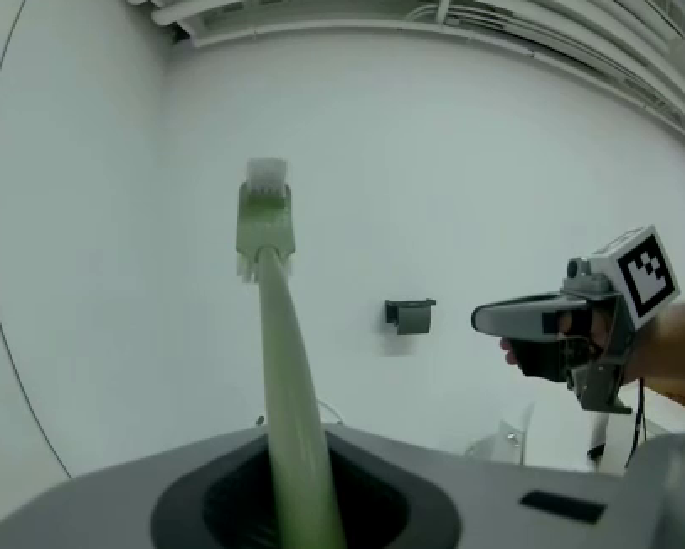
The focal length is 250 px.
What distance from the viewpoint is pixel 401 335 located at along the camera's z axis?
1096 millimetres

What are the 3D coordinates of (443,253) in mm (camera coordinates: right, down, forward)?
(450, -97, 1132)

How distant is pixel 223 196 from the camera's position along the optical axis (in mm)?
1040

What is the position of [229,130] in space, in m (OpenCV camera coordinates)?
(-0.504, -0.699, 1.057)

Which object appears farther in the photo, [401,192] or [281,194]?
[401,192]

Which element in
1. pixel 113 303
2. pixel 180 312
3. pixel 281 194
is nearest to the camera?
pixel 281 194

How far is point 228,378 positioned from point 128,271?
62.9cm

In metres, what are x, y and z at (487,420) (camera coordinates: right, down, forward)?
(0.768, 0.713, 1.125)

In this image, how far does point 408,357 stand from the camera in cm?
109.5

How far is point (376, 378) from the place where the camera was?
1.074 meters

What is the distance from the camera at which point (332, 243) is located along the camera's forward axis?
107.9 centimetres

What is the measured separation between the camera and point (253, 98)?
3.536 feet

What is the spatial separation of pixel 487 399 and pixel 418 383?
1.328ft

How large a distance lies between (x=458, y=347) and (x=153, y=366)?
4.514 ft

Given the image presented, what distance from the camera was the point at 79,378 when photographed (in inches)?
18.63

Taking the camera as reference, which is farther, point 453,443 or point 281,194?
point 453,443

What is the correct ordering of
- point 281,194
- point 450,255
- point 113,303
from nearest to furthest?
1. point 281,194
2. point 113,303
3. point 450,255

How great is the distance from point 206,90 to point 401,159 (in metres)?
1.035

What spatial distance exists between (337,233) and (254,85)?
0.871 metres

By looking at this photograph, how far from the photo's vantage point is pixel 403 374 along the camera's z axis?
108.9 cm

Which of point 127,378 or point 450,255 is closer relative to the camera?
point 127,378

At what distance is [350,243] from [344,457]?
1039 mm

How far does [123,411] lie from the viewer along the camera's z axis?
24.63 inches
